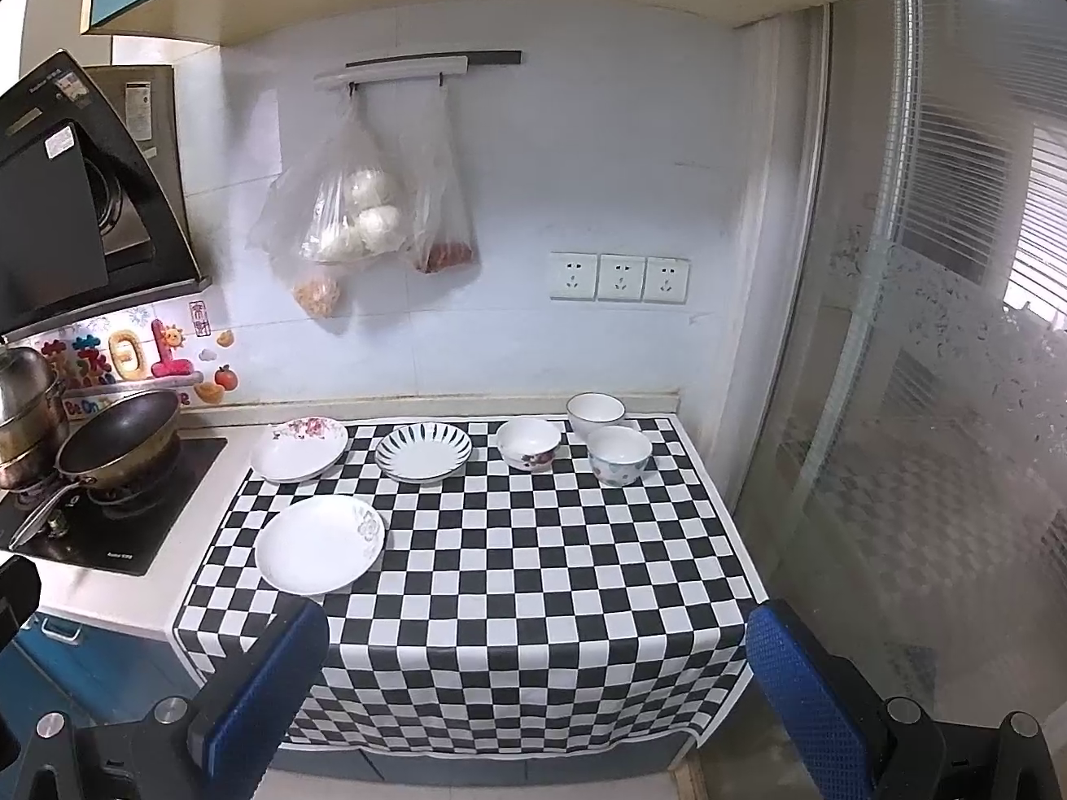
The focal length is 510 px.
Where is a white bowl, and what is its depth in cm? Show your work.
Position in the image: (596, 414)
Endpoints: (571, 423), (617, 399)
Span in the image = sqrt((617 - 571)**2 + (423 - 399)**2) = 52 px
Physical span ~ 9.5 cm
Depth = focal length * physical span / span in the image = 510 * 9.5 / 52 = 93.2 cm
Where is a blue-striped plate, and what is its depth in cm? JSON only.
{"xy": [423, 452], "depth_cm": 84.9}
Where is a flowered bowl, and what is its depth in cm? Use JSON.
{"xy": [527, 443], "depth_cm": 86.8}
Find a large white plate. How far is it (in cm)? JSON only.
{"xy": [320, 544], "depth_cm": 67.3}
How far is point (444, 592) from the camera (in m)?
0.62
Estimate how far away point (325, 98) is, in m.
0.54
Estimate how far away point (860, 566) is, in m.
0.54
